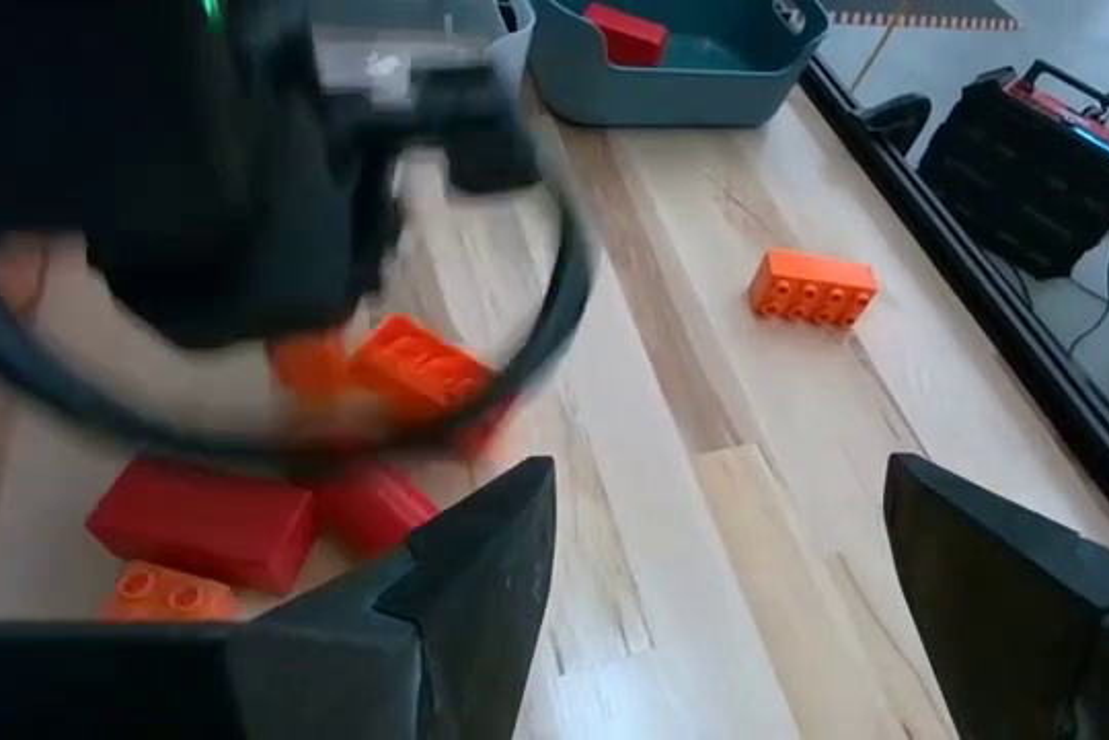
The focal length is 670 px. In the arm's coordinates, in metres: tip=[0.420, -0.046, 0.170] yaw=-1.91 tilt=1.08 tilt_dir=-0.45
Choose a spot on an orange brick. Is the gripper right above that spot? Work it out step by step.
Orange brick: pixel (163, 595)
Where the gripper would land: (582, 733)
Gap right in the picture ≈ -0.142 m
Gap up in the picture ≈ 0.027 m
Picture right, in the arm's axes = (cos(yaw), sin(yaw)) = (cos(-1.91), sin(-1.91)) = (-0.333, -0.943)
Picture up, in the arm's axes = (-sin(yaw), cos(yaw)) = (0.943, -0.333)
Move = gap right * picture right + gap up * picture up = -0.142 * (-0.333, -0.943) + 0.027 * (0.943, -0.333) = (0.073, 0.125) m
Goal = tip + move = (0.420, -0.046) + (0.073, 0.125) = (0.493, 0.079) m
Length of the move = sqrt(0.073^2 + 0.125^2) = 0.145 m
Lined up (within 0.02 m)? 0.145 >= 0.02, so no
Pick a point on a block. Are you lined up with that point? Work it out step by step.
Block: pixel (218, 525)
Where the gripper would land: (582, 733)
Gap right in the picture ≈ -0.131 m
Gap up in the picture ≈ 0.048 m
Picture right, in the arm's axes = (cos(yaw), sin(yaw)) = (cos(-1.91), sin(-1.91)) = (-0.333, -0.943)
Picture up, in the arm's axes = (-sin(yaw), cos(yaw)) = (0.943, -0.333)
Move = gap right * picture right + gap up * picture up = -0.131 * (-0.333, -0.943) + 0.048 * (0.943, -0.333) = (0.089, 0.108) m
Goal = tip + move = (0.420, -0.046) + (0.089, 0.108) = (0.509, 0.062) m
Length of the move = sqrt(0.089^2 + 0.108^2) = 0.140 m
Lined up (within 0.02 m)? 0.140 >= 0.02, so no
